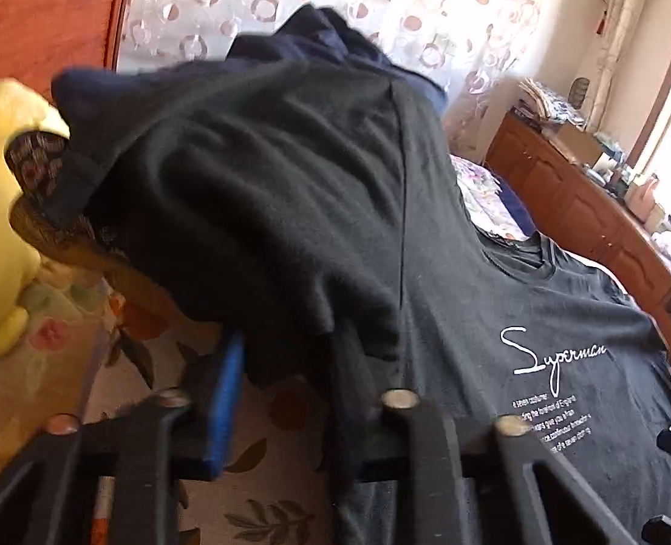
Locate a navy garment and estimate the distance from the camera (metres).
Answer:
(333, 36), 0.249 metres

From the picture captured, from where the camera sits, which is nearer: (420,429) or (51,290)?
(420,429)

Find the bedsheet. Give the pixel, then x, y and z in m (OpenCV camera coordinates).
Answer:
(265,477), at (-0.026, 0.087, 0.140)

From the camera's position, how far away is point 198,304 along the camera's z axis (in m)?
0.112

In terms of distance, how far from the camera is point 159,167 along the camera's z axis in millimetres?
101

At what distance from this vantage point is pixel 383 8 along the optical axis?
5.006 ft

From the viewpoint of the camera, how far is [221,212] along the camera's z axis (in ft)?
0.342

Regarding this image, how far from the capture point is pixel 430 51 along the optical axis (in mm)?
1687

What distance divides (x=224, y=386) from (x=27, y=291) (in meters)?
0.445

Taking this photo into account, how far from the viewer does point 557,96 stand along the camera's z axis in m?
1.765

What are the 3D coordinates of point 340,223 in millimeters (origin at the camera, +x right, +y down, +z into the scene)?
(2, -17, 132)

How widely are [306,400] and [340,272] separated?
8.6 cm

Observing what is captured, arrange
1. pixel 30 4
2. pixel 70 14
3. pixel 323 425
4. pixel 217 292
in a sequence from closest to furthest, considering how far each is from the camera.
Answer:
pixel 217 292 → pixel 323 425 → pixel 30 4 → pixel 70 14

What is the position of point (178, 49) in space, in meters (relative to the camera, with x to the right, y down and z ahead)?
(-0.761, -1.111, 1.521)

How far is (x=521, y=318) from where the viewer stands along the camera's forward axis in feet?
0.958

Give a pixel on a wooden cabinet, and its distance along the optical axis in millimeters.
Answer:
(600, 218), 1351 millimeters

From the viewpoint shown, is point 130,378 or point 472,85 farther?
point 472,85

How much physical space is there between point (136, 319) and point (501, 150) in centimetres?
226.0

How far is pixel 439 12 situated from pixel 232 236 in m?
2.021

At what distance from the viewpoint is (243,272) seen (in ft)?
0.350
